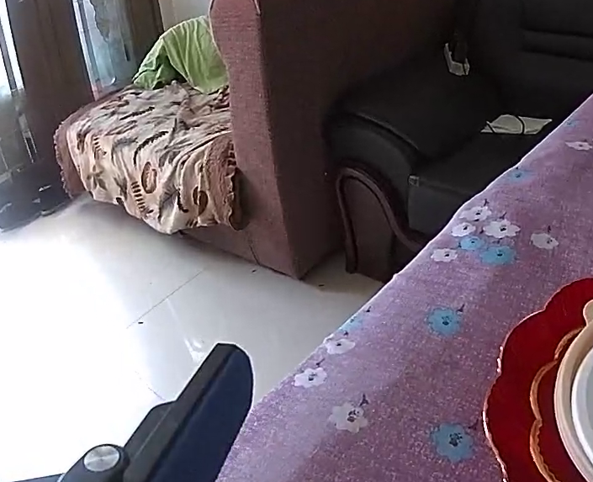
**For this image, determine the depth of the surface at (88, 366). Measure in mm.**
1515 mm

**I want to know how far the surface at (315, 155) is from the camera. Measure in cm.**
144.0 cm

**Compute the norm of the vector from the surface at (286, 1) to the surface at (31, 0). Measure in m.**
2.075 m

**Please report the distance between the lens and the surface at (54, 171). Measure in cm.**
262.4 cm

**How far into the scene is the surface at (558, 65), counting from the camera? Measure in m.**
1.317 m

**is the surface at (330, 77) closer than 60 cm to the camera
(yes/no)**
no

